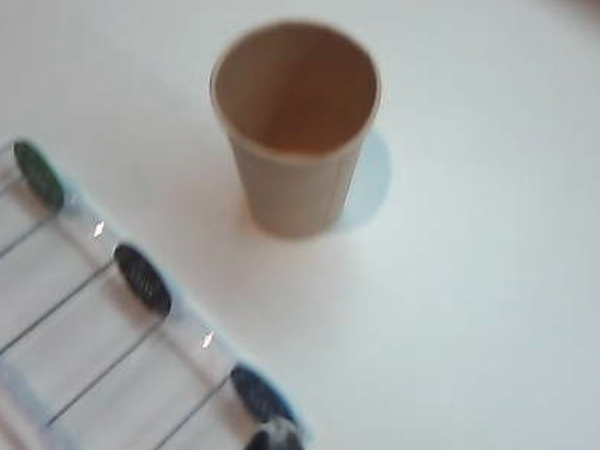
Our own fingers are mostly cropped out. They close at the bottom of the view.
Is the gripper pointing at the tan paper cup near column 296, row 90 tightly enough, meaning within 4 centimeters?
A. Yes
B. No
B.
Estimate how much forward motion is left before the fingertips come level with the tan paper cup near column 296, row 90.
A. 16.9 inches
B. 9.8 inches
B.
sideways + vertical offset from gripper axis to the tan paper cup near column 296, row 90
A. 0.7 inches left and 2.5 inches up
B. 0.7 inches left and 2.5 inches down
B.
